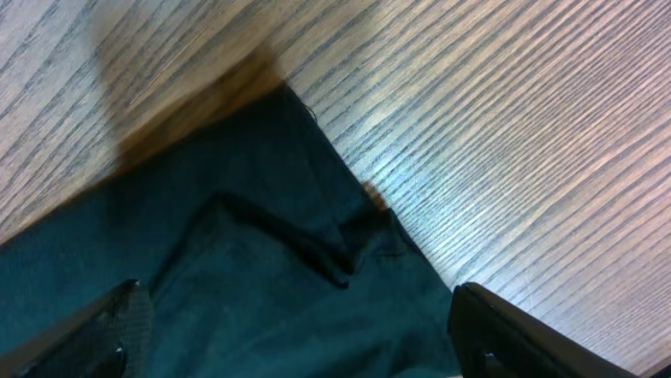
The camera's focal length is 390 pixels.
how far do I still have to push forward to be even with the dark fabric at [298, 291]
0.065 m forward.
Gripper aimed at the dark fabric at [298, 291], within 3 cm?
no
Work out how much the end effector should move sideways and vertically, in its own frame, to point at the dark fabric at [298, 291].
0.001 m left, 0.058 m down.
